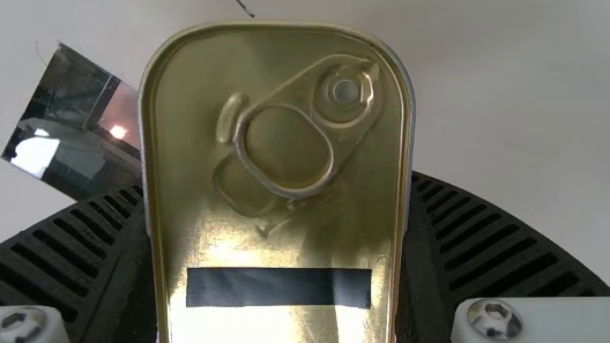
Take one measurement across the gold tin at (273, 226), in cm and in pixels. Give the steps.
Actual span ≈ 5.1 cm
Edge pixels: (148, 226), (406, 226)
Apparent span = 406 - 148 = 258 px
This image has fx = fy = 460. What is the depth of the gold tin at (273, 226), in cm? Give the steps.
Depth = focal length × actual span / apparent span = 460 × 5.1 / 258 = 9.1 cm
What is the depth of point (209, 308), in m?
0.092
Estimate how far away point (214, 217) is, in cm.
8.9
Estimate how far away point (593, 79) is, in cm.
18.6
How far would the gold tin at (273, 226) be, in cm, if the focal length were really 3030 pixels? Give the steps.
Depth = focal length × actual span / apparent span = 3030 × 5.1 / 258 = 59.9 cm
